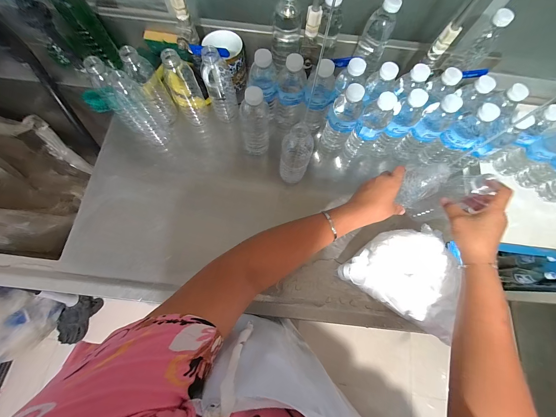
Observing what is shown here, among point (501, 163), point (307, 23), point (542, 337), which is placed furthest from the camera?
point (542, 337)

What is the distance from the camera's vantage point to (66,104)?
63.3 cm

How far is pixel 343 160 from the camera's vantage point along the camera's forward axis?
2.012ft

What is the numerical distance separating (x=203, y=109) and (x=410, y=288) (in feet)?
1.94

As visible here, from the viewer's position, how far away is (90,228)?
51.0cm

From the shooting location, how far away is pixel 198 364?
0.20 metres

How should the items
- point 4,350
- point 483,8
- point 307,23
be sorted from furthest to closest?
point 4,350
point 483,8
point 307,23

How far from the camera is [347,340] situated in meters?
1.30

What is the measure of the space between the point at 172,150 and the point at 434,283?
0.63 metres

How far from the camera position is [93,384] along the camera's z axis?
152mm

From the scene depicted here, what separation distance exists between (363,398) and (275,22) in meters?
1.57

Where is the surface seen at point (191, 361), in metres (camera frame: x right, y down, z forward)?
(-0.071, 0.126, 0.194)

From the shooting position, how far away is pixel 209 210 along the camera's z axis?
20.76 inches

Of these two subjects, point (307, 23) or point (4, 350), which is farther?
point (4, 350)

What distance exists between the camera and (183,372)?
0.609 feet

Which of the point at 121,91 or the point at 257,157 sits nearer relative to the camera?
the point at 121,91

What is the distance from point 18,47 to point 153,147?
450 mm

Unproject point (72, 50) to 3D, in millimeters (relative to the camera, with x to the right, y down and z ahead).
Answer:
(-509, -392, 586)

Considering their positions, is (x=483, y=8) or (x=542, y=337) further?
(x=542, y=337)

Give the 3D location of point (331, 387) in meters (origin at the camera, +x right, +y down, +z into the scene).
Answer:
(0.071, 0.240, 0.317)

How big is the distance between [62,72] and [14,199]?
45.2 cm

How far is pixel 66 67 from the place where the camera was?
0.63 meters

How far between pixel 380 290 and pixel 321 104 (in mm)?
378
